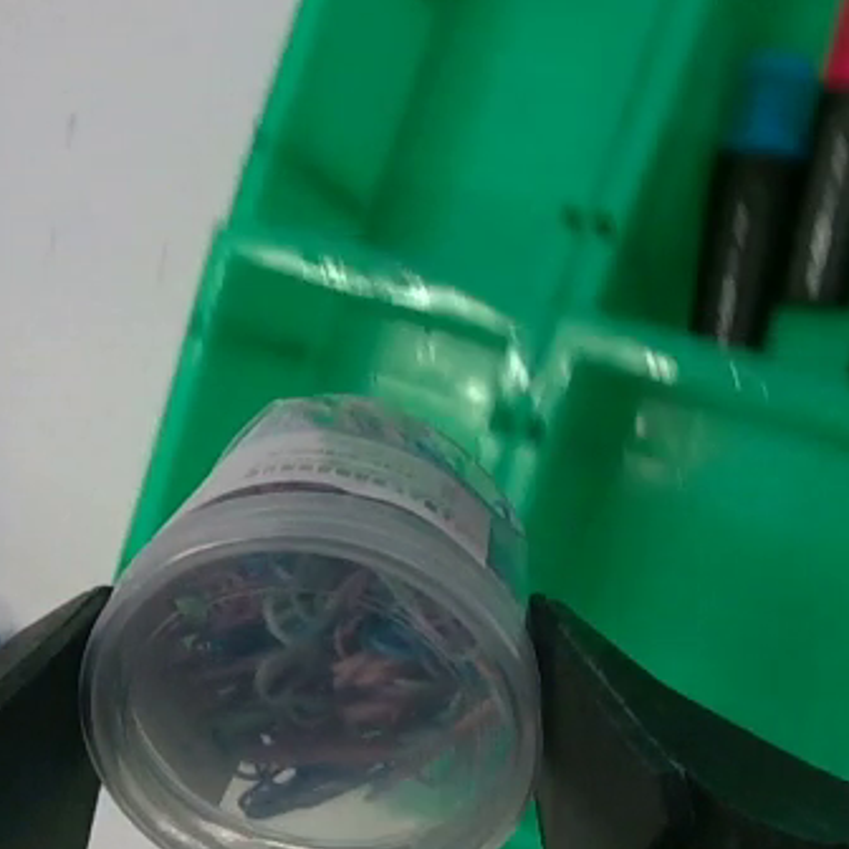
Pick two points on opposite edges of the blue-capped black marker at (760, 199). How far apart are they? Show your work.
Physical size: about 2.9 cm
Endpoints: (708, 190), (798, 206)
Apparent size = sqrt((798 - 708)^2 + (206 - 190)^2) = 91 px
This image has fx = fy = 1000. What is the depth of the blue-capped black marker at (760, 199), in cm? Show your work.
Depth = focal length * physical size / apparent size = 1000 * 2.9 / 91 = 31.9 cm
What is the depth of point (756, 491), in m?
0.334
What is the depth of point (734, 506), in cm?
33.6
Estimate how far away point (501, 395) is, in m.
0.291
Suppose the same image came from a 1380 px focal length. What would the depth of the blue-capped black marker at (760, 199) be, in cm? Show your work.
Depth = focal length * physical size / apparent size = 1380 * 2.9 / 91 = 44.0 cm
